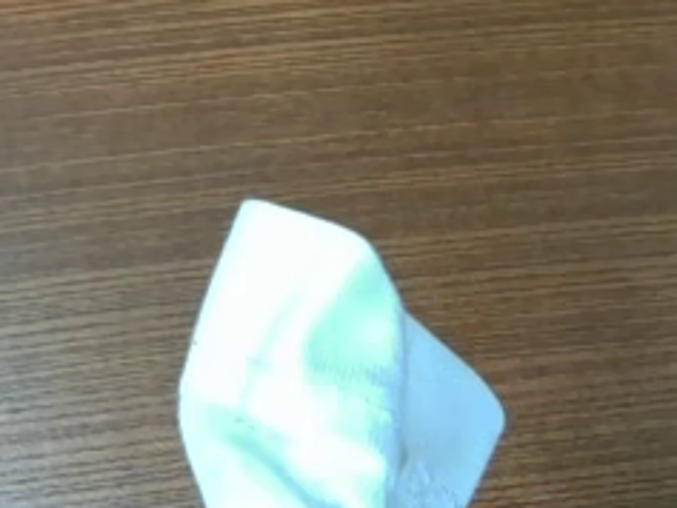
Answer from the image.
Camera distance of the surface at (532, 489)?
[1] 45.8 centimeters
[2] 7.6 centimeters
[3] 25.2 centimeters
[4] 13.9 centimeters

3

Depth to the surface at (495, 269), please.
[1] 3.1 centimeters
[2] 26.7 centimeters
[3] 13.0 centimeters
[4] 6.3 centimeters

2

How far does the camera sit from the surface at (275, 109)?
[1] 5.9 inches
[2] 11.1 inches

2

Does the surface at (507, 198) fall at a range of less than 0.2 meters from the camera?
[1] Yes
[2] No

2

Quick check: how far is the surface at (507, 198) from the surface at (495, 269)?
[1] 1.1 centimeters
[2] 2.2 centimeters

2

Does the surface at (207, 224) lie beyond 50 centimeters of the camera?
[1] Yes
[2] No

2

